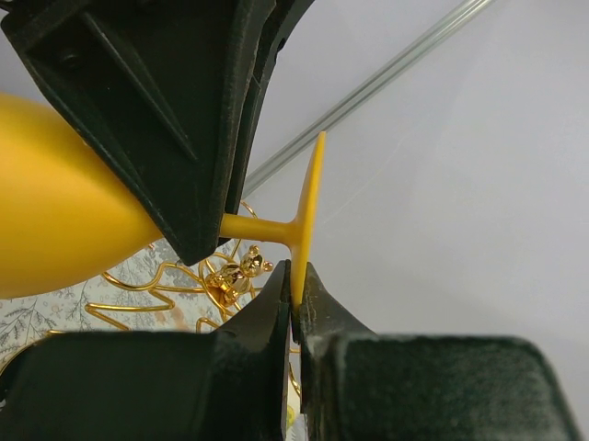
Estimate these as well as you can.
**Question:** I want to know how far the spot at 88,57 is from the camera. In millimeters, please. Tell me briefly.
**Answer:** From where the picture was taken, the spot at 88,57 is about 100 mm away.

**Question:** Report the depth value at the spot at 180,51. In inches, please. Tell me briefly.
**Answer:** The spot at 180,51 appears at a camera distance of 3.9 in.

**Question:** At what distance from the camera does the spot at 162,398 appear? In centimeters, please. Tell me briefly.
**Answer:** The distance between the lens and the spot at 162,398 is 3.1 cm.

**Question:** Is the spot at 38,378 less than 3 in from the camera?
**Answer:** yes

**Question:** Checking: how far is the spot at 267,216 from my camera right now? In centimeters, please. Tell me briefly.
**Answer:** The depth of the spot at 267,216 is 96.7 cm.

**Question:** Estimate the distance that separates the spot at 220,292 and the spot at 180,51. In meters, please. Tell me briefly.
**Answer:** The Euclidean distance from the spot at 220,292 to the spot at 180,51 measures 0.238 m.

